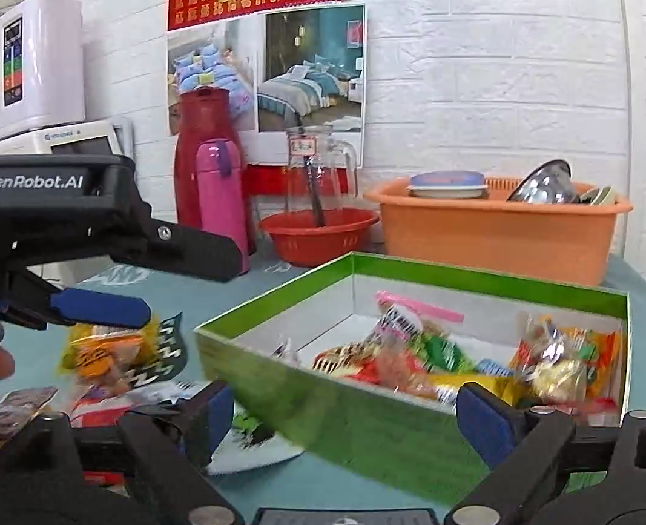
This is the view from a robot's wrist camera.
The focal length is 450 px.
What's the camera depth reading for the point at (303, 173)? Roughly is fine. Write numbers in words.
seventy centimetres
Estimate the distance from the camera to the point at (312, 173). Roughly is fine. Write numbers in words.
seventy centimetres
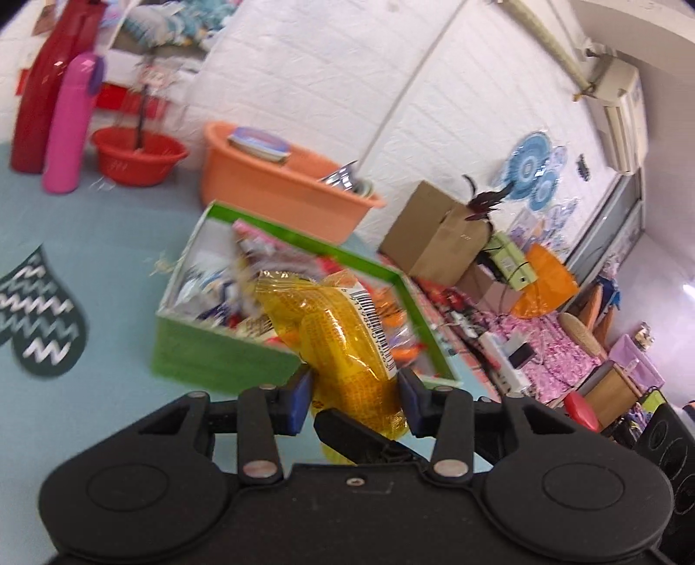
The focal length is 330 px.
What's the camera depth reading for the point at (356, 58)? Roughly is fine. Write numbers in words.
fifty-six centimetres
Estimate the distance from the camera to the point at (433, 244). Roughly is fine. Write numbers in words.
eighty-five centimetres
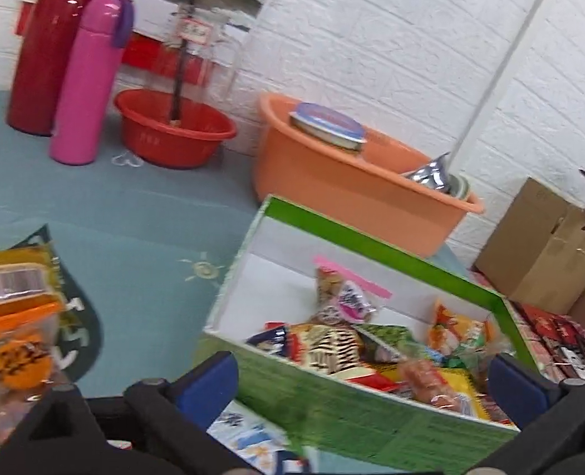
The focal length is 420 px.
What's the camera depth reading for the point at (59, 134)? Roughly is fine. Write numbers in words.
forty-two centimetres
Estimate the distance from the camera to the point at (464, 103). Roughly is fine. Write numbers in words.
seventy centimetres
